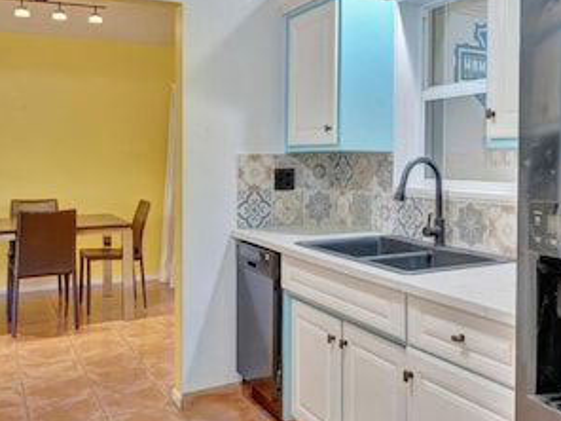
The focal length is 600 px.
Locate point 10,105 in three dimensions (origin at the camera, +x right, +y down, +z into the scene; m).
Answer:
(-2.47, -0.98, 5.64)

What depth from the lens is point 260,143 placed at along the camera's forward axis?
3266 millimetres

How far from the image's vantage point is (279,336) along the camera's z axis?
9.22 feet

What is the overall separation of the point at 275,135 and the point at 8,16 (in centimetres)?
309

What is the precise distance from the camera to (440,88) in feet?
9.54

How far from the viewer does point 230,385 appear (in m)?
3.29

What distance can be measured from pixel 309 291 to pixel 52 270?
2.74 meters

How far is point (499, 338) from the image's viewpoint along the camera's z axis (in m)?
1.57

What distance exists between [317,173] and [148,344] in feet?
5.80

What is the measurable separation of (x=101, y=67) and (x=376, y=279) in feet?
15.3

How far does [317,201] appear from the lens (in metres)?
3.44

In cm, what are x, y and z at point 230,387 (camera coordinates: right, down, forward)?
(-26, 93, 329)

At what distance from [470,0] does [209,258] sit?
5.98 feet

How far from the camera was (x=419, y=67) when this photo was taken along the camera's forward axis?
3.02 meters

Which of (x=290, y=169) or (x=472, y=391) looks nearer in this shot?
(x=472, y=391)

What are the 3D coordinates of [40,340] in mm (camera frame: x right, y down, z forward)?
(-1649, 885, 4374)

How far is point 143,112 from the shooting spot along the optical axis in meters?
6.12

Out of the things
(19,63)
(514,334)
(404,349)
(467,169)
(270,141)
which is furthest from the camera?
(19,63)

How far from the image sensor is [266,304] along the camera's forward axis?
9.51 feet

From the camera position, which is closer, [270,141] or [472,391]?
[472,391]

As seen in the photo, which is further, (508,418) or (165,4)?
(165,4)

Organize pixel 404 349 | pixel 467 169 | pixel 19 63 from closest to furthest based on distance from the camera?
1. pixel 404 349
2. pixel 467 169
3. pixel 19 63

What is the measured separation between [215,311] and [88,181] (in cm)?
326
